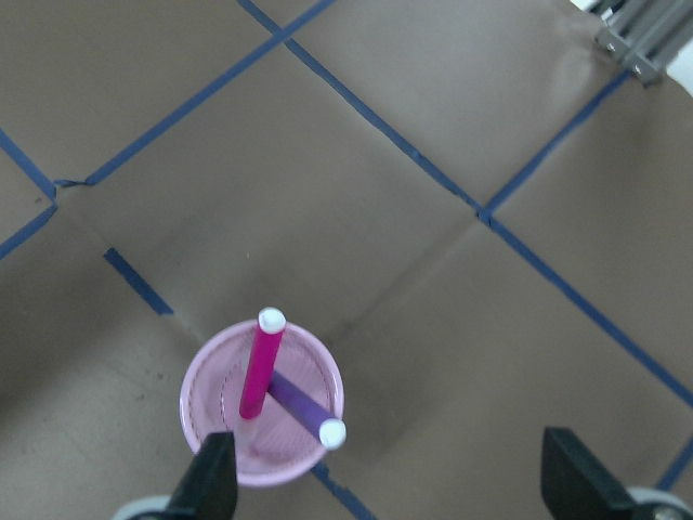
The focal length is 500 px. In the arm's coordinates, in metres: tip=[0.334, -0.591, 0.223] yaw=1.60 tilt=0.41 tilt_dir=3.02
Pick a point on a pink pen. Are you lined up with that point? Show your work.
Pink pen: at (271, 327)
Spot straight below the gripper: (348, 431)
Error right in the picture ~ -0.047 m
Error up in the picture ~ 0.056 m
Picture right, in the arm's axes = (cos(yaw), sin(yaw)) = (cos(1.60), sin(1.60)) = (-0.029, 1.000)
Picture up, in the arm's axes = (-sin(yaw), cos(yaw)) = (-1.000, -0.029)
Move = error right * picture right + error up * picture up = -0.047 * (-0.029, 1.000) + 0.056 * (-1.000, -0.029) = (-0.055, -0.049) m
Goal = tip + move = (0.334, -0.591) + (-0.055, -0.049) = (0.279, -0.640) m
Distance to move = sqrt((-0.055)**2 + (-0.049)**2) = 0.074 m
Lined up (within 0.02 m)? 0.074 >= 0.02, so no
